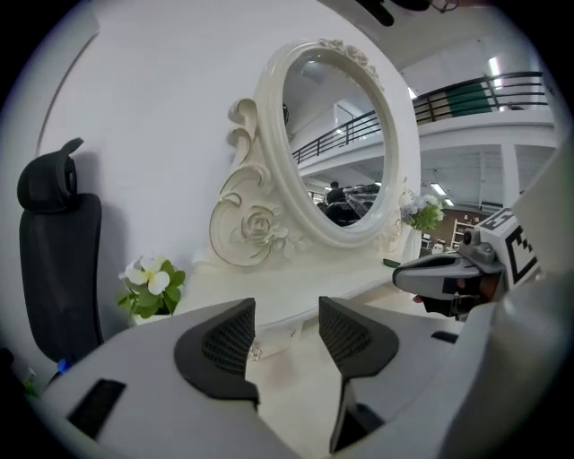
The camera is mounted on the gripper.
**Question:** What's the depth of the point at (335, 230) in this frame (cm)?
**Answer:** Looks like 30.7 centimeters.

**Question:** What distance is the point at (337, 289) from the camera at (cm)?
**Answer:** I'd estimate 23.0 centimeters.

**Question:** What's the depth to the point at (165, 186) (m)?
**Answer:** The depth is 0.228 meters.

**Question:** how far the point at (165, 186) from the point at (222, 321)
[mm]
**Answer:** They're about 314 millimeters apart.

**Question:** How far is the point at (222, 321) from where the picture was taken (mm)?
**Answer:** 68 millimeters from the camera.

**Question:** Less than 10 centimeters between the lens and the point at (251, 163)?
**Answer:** No.

